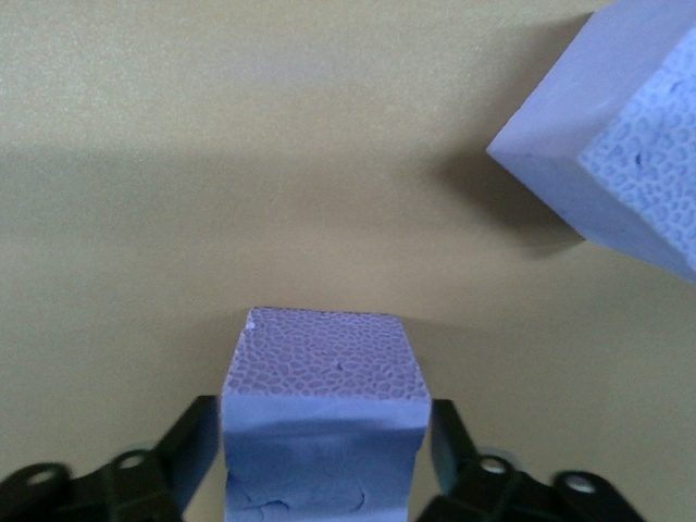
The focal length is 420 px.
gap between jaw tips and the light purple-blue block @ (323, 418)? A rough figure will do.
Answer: 5 centimeters
